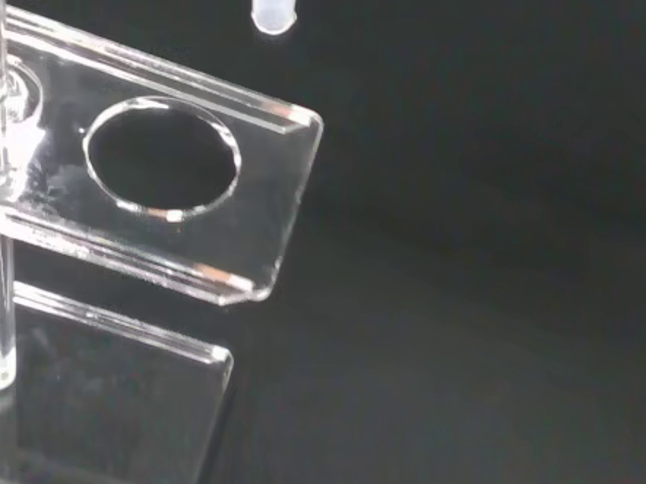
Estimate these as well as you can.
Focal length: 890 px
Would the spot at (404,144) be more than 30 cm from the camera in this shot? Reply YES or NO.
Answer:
YES
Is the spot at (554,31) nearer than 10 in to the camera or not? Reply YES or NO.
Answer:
NO
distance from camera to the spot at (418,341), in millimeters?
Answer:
481 mm from the camera.
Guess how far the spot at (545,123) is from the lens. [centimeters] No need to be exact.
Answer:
Roughly 61 cm.
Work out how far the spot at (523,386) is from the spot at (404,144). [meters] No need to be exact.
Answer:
Close to 0.17 m.
